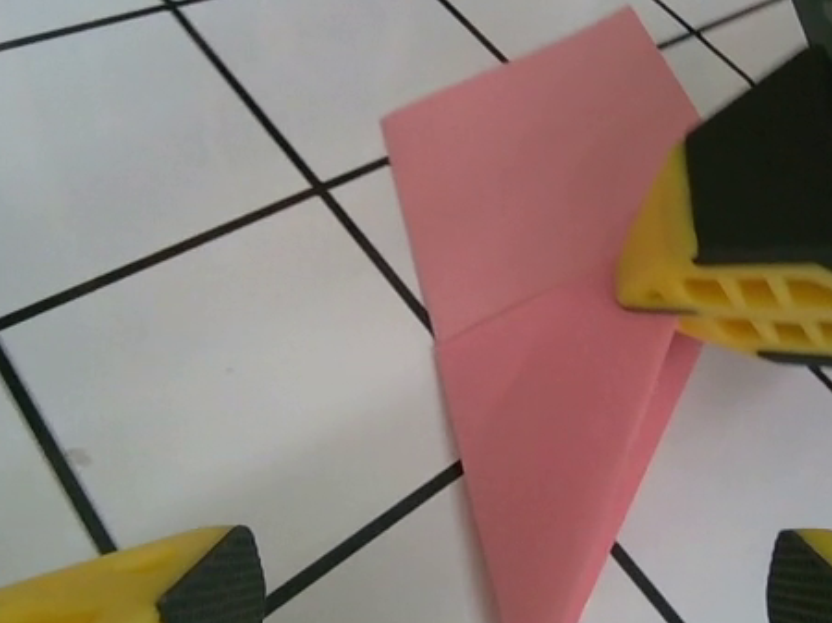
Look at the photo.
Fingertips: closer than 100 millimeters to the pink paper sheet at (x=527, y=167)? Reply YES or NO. NO.
